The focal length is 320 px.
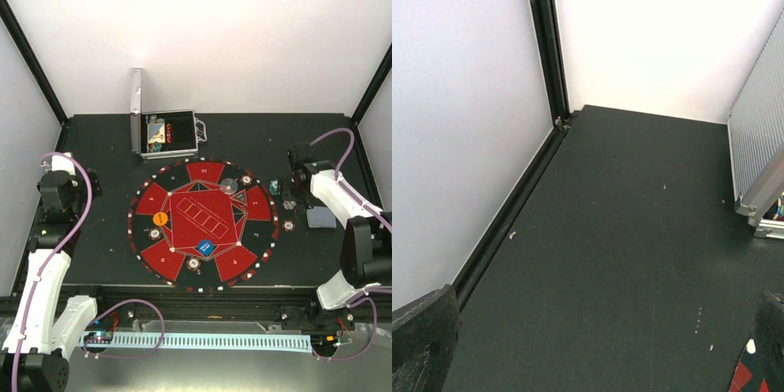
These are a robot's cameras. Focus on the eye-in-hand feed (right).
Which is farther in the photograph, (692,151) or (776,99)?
(692,151)

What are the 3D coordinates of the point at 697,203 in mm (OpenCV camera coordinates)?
(155, 11, 445)

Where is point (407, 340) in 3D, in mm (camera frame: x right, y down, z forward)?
(-41, 33, 74)

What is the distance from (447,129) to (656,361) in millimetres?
347

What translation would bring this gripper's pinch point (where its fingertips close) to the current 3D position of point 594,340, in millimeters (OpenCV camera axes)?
(1, 118, 238)

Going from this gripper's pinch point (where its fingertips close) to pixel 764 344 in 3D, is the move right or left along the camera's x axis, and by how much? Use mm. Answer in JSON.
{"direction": "right", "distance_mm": 43}

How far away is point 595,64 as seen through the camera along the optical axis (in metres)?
0.561

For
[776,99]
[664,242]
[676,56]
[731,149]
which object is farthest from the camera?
[676,56]

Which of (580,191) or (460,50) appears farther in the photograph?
(580,191)

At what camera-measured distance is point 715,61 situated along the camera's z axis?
1.589 feet

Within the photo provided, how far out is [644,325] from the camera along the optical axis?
34.0cm

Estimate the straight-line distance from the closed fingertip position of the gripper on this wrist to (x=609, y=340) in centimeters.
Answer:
26.6

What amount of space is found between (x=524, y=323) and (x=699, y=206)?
0.273m

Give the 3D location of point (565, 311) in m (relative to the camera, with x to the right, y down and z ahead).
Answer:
(-0.025, 0.129, 0.358)

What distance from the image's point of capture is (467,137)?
42.3 cm

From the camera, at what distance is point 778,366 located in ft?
0.259

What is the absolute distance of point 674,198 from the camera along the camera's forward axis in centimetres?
45.6

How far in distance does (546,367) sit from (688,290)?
6.84 inches

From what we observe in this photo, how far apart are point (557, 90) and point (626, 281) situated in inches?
15.42

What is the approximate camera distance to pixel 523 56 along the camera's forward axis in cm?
50.8

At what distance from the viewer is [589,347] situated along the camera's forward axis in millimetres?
330

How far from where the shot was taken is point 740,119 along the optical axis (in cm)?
44.4

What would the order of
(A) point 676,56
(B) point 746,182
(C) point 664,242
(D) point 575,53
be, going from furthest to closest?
(D) point 575,53, (A) point 676,56, (C) point 664,242, (B) point 746,182

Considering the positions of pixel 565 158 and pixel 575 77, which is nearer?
pixel 565 158

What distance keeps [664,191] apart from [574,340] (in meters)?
0.241

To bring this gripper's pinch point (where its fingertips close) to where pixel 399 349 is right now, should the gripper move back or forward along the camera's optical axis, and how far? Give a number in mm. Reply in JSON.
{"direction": "back", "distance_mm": 24}

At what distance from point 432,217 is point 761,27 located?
49.9cm
